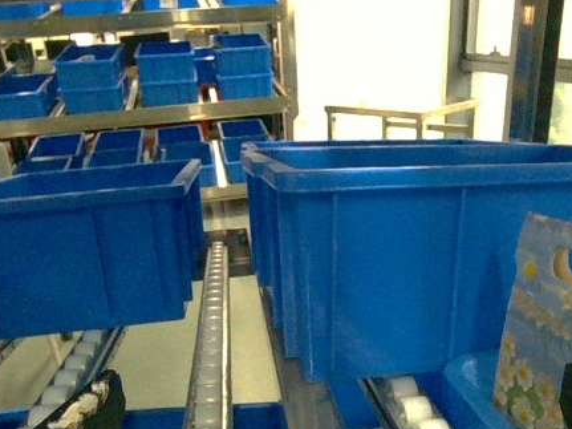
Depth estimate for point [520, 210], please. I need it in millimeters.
411 mm
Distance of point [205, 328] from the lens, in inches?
25.0 in
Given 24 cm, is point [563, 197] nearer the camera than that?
No
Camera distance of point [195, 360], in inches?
22.7 in
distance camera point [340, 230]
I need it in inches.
15.5 in
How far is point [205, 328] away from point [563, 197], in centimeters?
41.1 cm
